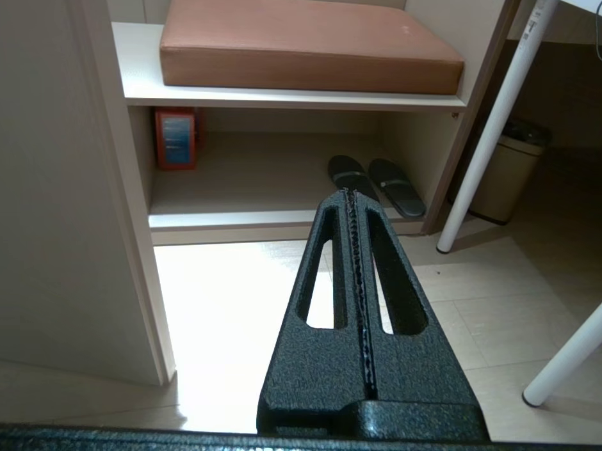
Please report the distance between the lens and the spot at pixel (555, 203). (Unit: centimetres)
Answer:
140.2
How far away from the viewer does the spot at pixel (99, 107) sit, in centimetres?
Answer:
45.9
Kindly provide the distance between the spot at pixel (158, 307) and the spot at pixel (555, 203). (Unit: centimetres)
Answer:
133.2
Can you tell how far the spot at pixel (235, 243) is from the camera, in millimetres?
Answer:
1140
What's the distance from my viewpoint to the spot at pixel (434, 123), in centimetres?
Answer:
112.8
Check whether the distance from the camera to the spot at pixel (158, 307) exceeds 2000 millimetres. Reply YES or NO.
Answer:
NO.
